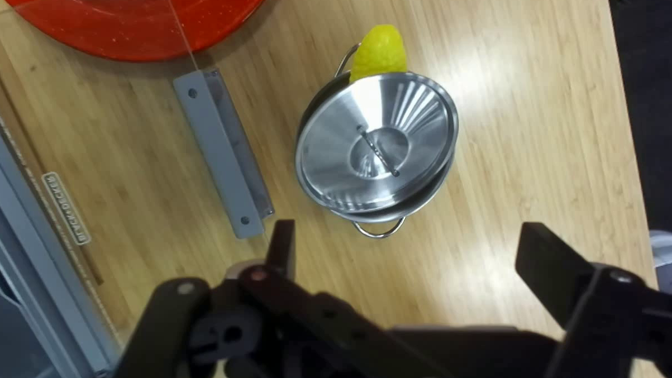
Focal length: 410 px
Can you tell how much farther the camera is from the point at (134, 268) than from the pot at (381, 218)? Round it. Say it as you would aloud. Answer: Eight centimetres.
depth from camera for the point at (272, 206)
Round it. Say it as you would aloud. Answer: Thirty-seven centimetres.
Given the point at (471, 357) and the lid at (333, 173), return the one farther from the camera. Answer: The lid at (333, 173).
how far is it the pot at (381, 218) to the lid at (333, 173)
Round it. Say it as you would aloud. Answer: Six centimetres.
